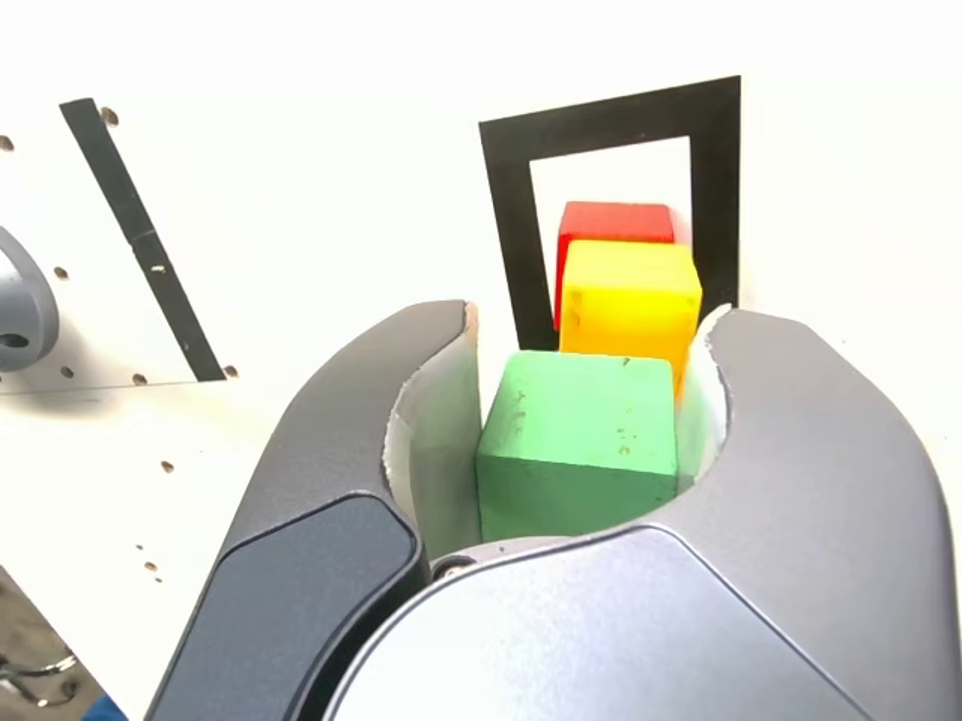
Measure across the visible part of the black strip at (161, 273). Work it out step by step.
Physical size ≈ 14.9 cm
Endpoints: (75, 101), (214, 379)
Size in pixels = √((214 - 75)² + (379 - 101)²) = 311 px
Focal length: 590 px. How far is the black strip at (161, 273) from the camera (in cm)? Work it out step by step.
Distance from the camera = focal length × physical size / size in pixels = 590 × 14.9 / 311 = 28.3 cm
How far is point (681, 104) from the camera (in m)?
0.215
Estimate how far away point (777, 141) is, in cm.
21.4
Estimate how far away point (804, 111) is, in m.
0.208
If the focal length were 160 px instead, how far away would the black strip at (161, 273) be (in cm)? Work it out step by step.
Distance from the camera = focal length × physical size / size in pixels = 160 × 14.9 / 311 = 7.7 cm
